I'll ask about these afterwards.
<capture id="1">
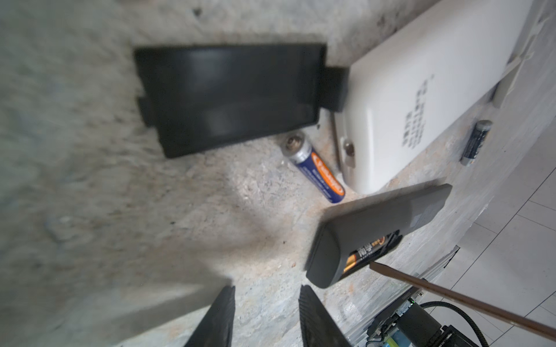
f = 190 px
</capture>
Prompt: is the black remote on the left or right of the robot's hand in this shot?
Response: right

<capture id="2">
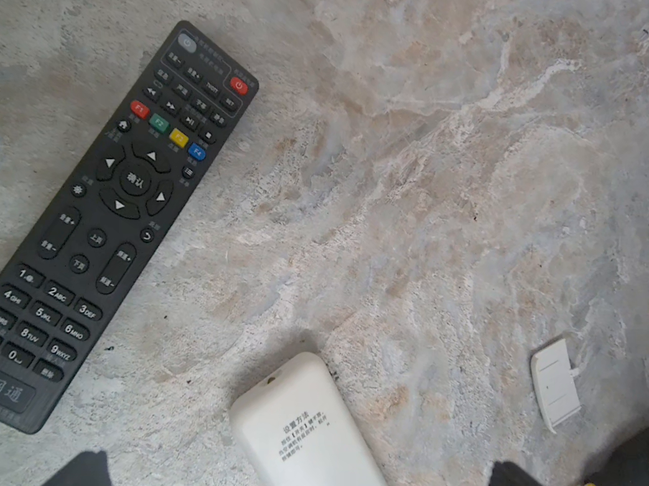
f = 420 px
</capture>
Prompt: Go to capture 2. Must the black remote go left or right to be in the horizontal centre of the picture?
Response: right

